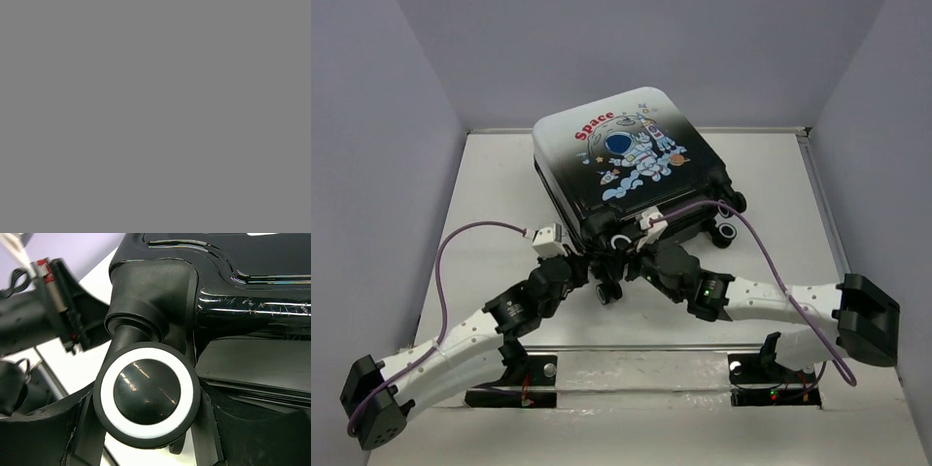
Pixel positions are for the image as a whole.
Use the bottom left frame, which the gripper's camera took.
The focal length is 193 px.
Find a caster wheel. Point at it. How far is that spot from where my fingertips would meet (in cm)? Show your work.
Where the fingertips would meet: pixel (149, 375), depth ≈ 14.9 cm
Caster wheel: pixel (147, 395), depth ≈ 10.0 cm
Ahead = object depth − fingertip depth = 10.0 − 14.9 = -4.9 cm
Right of the fingertips ≈ 0.0 cm
Down from the fingertips ≈ 0.4 cm
Straight-line distance = √(ahead² + right² + down²) = √((-4.9)² + 0.0² + 0.4²) = 4.9 cm
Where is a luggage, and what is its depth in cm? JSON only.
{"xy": [252, 305], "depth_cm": 11.5}
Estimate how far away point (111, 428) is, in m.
0.10
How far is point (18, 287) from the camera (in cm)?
18.9
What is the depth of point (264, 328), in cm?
11.7
